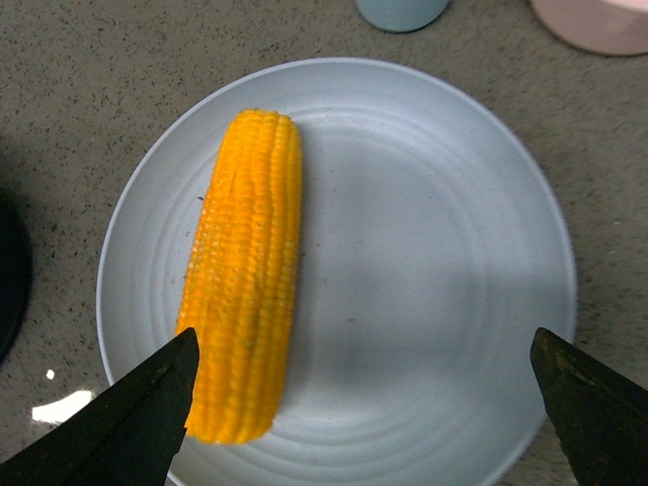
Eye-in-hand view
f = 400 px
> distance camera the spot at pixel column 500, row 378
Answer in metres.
roughly 0.178 metres
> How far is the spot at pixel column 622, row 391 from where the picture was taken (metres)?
roughly 0.073 metres
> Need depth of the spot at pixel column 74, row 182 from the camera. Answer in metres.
roughly 0.249 metres
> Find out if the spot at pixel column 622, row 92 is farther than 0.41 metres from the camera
no
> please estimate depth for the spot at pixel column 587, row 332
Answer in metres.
roughly 0.188 metres
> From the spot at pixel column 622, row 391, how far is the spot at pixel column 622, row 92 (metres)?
roughly 0.200 metres
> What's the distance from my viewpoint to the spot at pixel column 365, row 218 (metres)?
roughly 0.211 metres
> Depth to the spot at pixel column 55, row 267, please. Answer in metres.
roughly 0.240 metres
